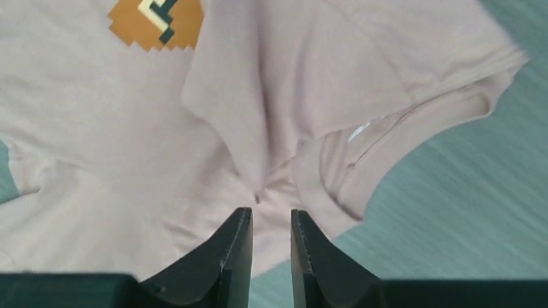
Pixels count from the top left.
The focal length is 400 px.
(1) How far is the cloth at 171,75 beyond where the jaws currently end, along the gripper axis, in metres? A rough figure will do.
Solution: 0.19 m
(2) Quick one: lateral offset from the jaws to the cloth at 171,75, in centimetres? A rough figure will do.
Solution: 9 cm left
